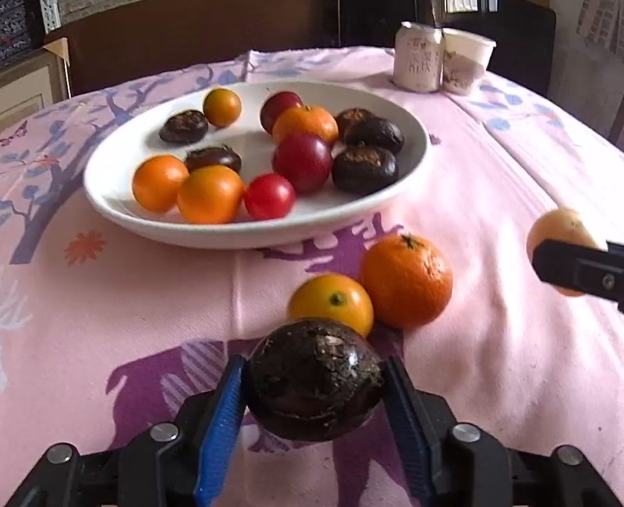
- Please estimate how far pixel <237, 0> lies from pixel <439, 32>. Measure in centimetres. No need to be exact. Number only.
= 81
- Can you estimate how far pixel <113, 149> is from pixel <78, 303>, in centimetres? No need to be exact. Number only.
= 14
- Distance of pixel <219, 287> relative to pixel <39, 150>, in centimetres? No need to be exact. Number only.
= 36
